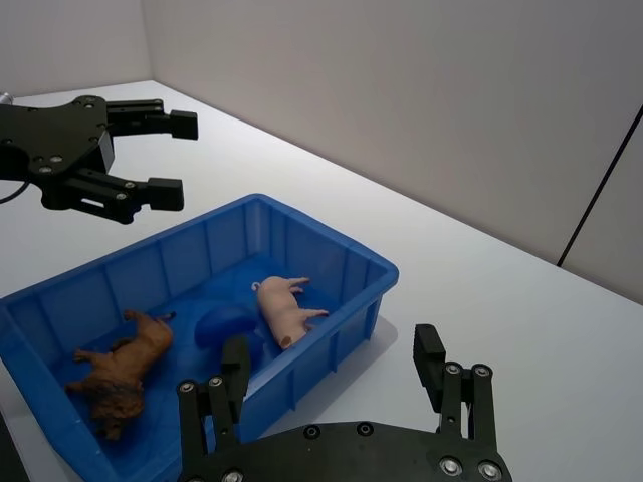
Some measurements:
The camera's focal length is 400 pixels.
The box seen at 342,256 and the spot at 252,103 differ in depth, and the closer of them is the box seen at 342,256.
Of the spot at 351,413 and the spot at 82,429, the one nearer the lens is the spot at 82,429.
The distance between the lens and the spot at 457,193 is 53 cm.
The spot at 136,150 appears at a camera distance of 65 cm.
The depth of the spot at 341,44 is 57 cm.
